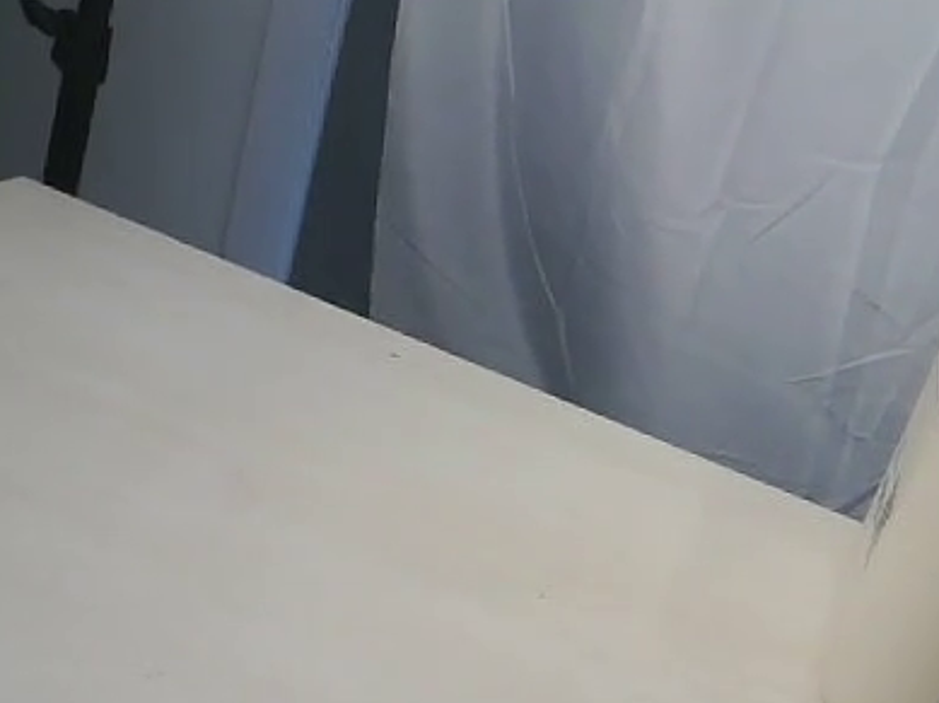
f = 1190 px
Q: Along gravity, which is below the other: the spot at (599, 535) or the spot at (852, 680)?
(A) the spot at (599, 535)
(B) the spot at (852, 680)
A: (A)
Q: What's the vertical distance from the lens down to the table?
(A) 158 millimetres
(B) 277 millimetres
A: (B)
